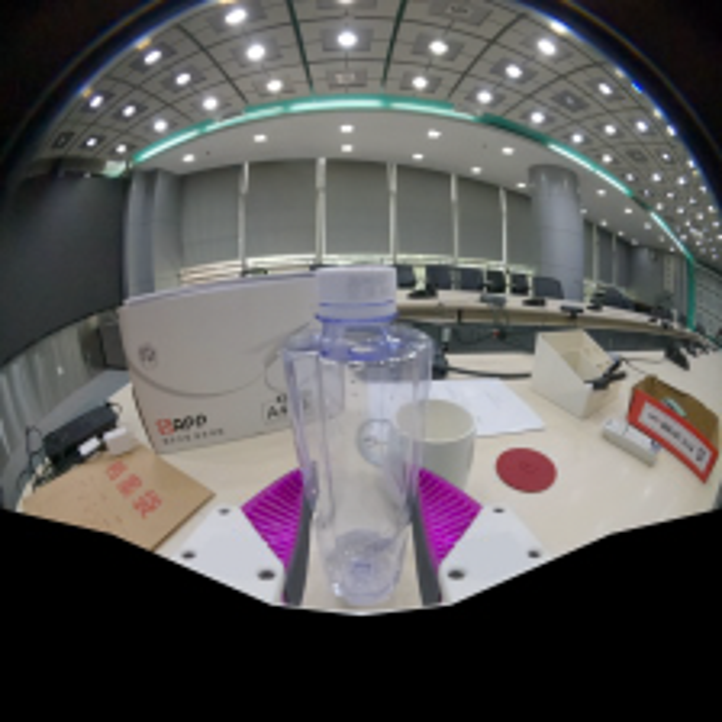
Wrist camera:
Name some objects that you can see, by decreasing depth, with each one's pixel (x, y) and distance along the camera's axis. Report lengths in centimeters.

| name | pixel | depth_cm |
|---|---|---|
| black office chair | [520, 282] | 574.6 |
| black office chair | [494, 282] | 537.7 |
| black office chair | [468, 278] | 521.1 |
| black office chair | [436, 275] | 515.1 |
| black office chair | [404, 272] | 512.4 |
| black office chair | [539, 285] | 316.2 |
| white paper sheet | [497, 410] | 44.7 |
| white open box | [565, 362] | 42.5 |
| white cardboard box | [204, 362] | 32.2 |
| red round coaster | [523, 468] | 30.1 |
| white mug | [449, 427] | 28.4 |

